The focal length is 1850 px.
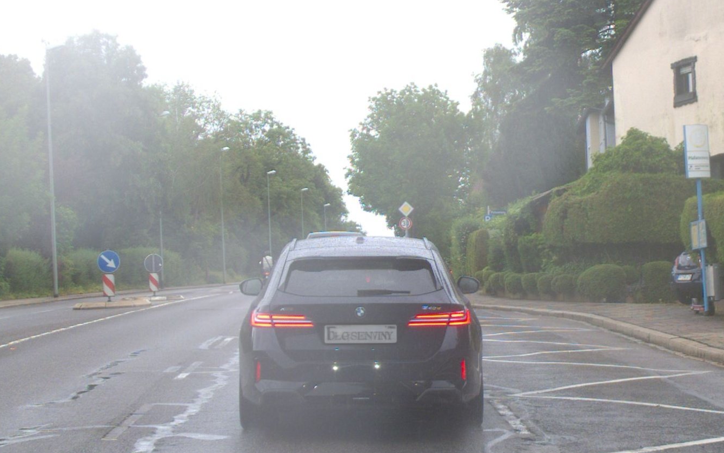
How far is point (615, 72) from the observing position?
59.8 meters

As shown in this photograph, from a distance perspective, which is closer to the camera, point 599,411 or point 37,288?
point 599,411

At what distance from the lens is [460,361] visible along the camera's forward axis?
13242mm

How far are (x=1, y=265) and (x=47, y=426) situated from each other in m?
52.4

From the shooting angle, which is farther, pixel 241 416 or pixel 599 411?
pixel 599 411

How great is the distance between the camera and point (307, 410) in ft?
43.1

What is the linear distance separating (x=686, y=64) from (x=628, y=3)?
12689mm

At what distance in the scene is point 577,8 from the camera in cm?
6101

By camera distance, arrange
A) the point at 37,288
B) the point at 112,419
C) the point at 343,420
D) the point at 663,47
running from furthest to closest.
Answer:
the point at 37,288, the point at 663,47, the point at 112,419, the point at 343,420

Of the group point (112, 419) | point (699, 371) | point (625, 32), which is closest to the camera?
point (112, 419)

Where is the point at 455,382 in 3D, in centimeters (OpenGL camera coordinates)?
(67, -110, -1316)

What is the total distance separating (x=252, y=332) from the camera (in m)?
13.2

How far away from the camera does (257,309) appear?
1324 centimetres

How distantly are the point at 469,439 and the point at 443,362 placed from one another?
583mm

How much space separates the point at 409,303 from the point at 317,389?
0.91 metres

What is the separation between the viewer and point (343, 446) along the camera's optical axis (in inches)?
518

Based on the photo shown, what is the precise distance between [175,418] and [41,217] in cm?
5873

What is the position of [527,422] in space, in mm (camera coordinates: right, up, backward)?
(1332, -1565, -14891)

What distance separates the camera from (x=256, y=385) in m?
13.2

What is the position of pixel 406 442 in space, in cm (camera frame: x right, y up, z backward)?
(31, -153, -1314)

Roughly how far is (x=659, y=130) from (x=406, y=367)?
3913 cm

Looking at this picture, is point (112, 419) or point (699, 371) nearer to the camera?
point (112, 419)

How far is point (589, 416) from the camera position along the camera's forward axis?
15295 mm
